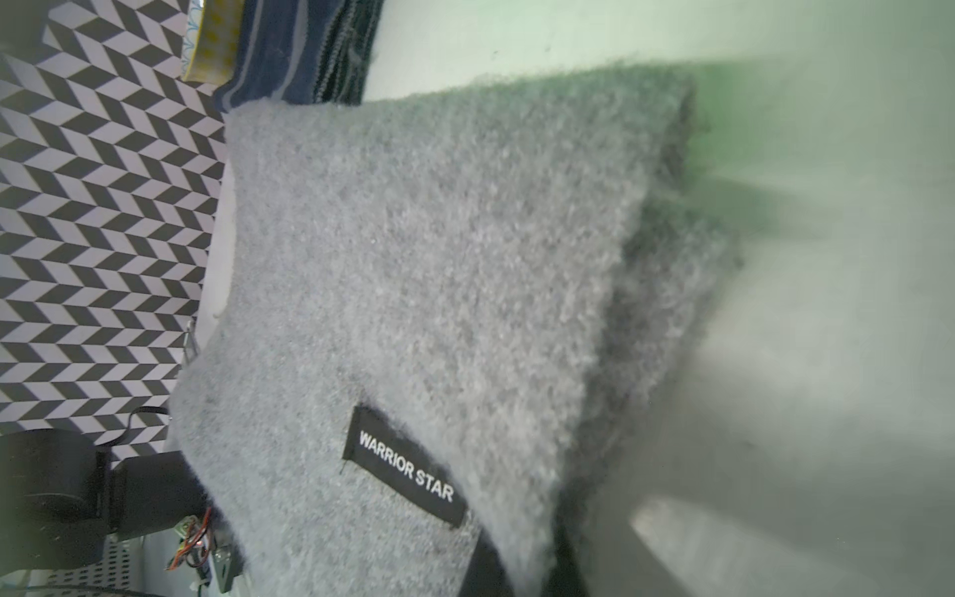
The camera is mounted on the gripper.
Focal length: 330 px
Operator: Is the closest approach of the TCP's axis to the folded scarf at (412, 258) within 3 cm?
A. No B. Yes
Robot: A
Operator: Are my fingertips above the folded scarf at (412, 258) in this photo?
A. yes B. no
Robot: B
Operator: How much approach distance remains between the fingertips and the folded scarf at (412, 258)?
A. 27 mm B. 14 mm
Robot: A
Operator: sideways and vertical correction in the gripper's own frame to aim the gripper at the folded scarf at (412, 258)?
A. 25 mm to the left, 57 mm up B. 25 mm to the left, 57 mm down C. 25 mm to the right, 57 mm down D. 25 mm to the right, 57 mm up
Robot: A
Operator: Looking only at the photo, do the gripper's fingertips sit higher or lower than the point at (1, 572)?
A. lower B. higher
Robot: B
